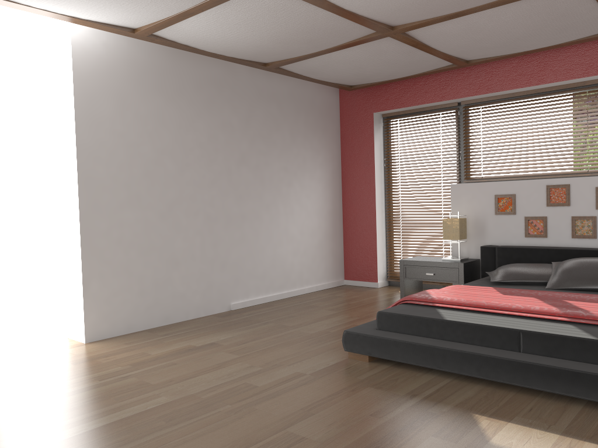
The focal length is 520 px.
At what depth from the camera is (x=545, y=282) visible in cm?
419

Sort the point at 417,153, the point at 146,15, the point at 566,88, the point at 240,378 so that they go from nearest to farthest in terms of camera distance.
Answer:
the point at 240,378 → the point at 146,15 → the point at 566,88 → the point at 417,153

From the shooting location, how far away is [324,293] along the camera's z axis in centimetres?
599

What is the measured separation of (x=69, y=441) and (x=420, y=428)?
62.0 inches

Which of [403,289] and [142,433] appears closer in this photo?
[142,433]

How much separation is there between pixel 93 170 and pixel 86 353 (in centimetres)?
141

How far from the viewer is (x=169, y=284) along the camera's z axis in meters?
4.62

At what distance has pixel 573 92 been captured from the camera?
195 inches

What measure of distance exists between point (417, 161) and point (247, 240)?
7.41ft

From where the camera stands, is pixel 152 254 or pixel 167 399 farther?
pixel 152 254

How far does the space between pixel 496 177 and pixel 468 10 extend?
2.22 meters

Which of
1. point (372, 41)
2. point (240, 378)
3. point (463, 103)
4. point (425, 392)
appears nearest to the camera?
point (425, 392)

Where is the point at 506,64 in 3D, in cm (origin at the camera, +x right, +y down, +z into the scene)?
(205, -158, 514)

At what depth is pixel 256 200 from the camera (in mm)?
5421

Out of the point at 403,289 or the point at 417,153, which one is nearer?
the point at 403,289

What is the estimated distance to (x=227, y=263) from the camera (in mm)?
5124

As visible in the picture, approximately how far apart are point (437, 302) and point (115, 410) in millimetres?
2104

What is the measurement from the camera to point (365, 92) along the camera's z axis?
624 centimetres

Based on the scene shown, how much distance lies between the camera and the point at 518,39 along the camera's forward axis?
422 centimetres

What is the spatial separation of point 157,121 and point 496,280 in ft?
10.5

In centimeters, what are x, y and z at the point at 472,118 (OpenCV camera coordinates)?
(188, -115, 563)

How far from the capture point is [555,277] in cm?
410

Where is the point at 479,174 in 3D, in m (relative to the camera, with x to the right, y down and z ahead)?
(1.94, -0.54, 5.55)
